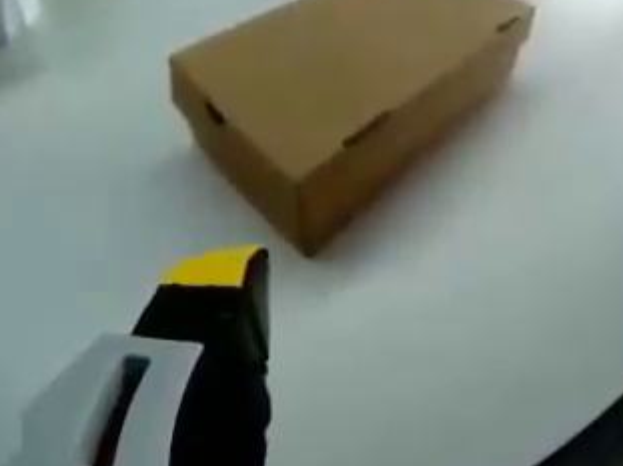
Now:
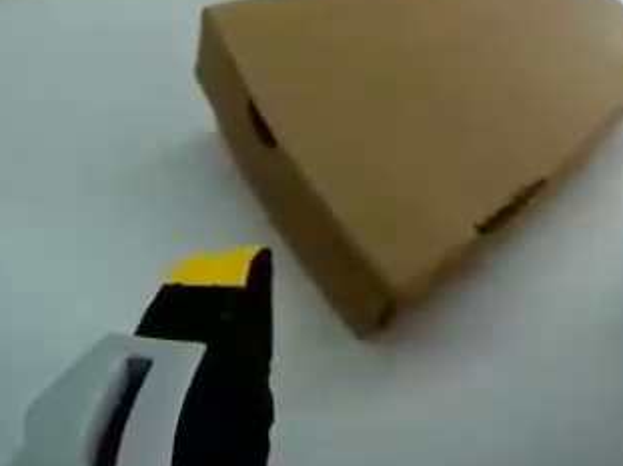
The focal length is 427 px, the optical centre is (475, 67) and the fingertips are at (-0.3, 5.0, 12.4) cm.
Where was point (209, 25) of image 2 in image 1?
[175, 65]
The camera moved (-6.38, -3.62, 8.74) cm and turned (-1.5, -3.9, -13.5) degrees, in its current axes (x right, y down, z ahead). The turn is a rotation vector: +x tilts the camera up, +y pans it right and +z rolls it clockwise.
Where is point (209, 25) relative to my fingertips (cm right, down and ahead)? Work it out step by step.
In image 1: (175, 65)
Lens distortion: too large to triangulate
Depth ~ 17.6 cm
Right of the camera ~ -12.8 cm
Down from the camera ~ -2.0 cm
Offset = (right, down, depth) - fingertips = (-12.8, -2.0, 17.6) - (-0.3, 5.0, 12.4) = (-12.5, -7.0, 5.2) cm
Between the fingers? no
